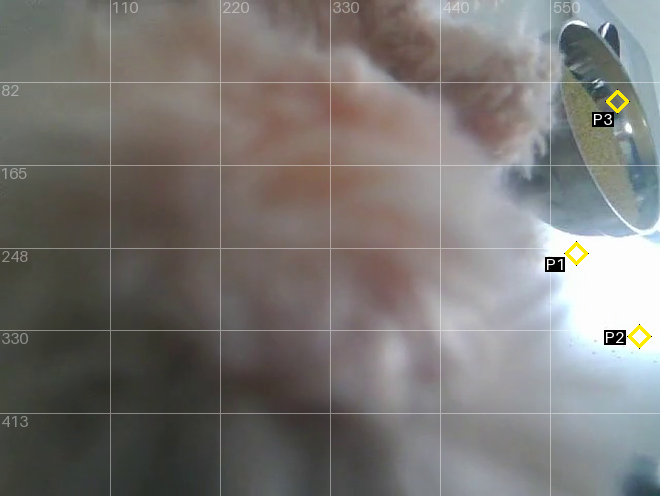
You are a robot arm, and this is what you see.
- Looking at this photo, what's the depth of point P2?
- about 41.0 centimeters
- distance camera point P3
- about 37.8 centimeters
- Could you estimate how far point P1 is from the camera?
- about 37.0 centimeters
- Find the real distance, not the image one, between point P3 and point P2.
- about 18.6 centimeters
